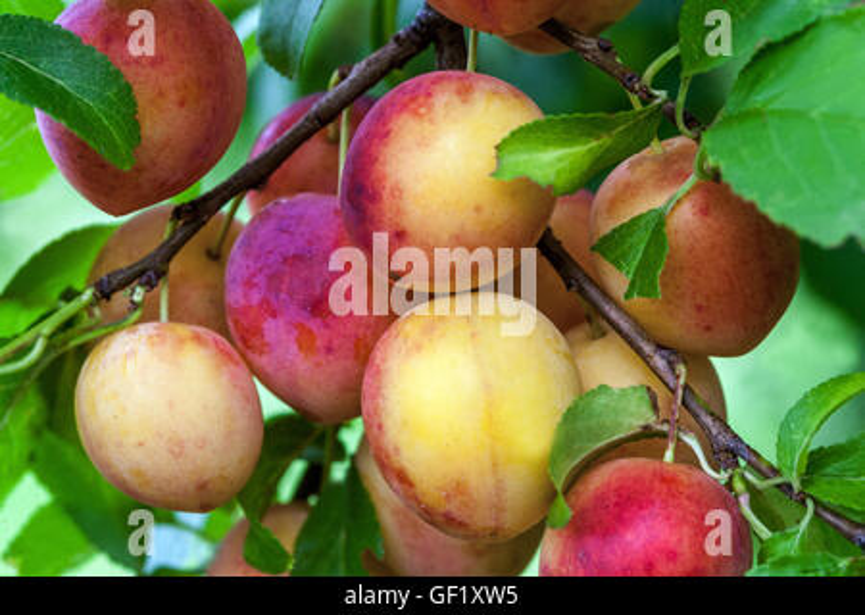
depth from camera for the red blushed plum at (300, 308)

About 33.8 cm.

Not the pixel distance, the real one: how far is the green leaf at (575, 147) from the surface at (421, 212)?

Estimated: 2.9 cm.

How far away does the green leaf at (575, 147) sit from the point where this was shot?

Approximately 28.7 cm.

Report the point-to-point distance between the brown branch at (614, 68) and the red blushed plum at (300, 308).

7.8 cm

ok so the surface at (421, 212) and the surface at (854, 275), which one is further away from the camera in this shot

My answer is the surface at (854, 275).

